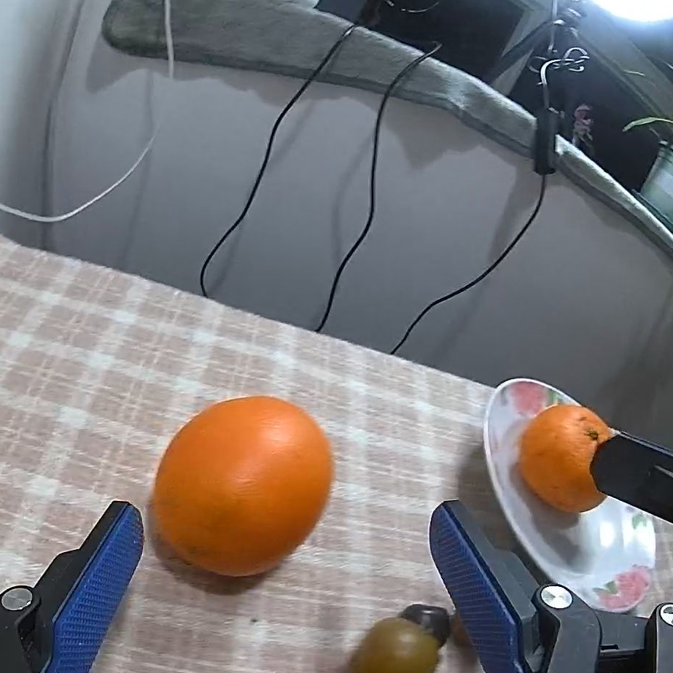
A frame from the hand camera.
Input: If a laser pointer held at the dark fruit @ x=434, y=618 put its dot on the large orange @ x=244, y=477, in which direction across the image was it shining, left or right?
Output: left
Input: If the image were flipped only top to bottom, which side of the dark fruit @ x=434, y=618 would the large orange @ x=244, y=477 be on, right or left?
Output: left
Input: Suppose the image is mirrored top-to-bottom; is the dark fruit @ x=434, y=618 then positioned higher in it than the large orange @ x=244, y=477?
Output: yes
